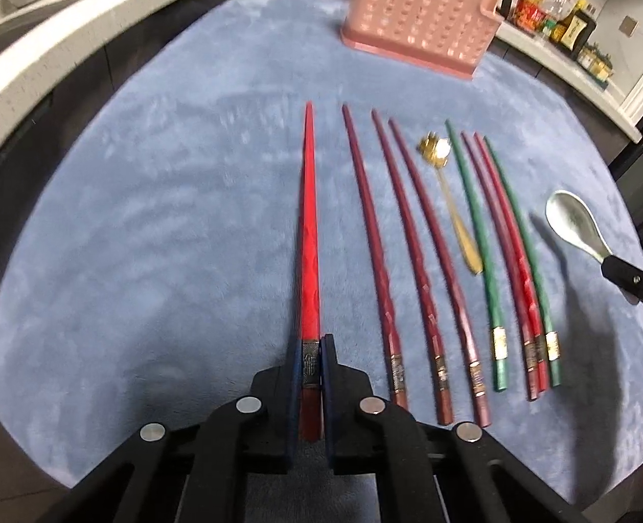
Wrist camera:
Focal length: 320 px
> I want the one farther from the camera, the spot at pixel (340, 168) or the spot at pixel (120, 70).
It's the spot at pixel (120, 70).
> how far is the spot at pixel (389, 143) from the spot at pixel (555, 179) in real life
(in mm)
About 221 millimetres.
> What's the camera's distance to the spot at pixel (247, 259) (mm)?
About 167 millimetres from the camera.
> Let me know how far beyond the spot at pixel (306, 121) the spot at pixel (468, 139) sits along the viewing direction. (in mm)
By about 38 millimetres.
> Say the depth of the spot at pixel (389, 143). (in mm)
It's roughly 234 millimetres from the lens.
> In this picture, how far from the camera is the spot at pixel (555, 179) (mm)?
Somewhere near 280 millimetres.
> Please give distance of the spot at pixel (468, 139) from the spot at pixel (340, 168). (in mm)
About 150 millimetres, straight-line.
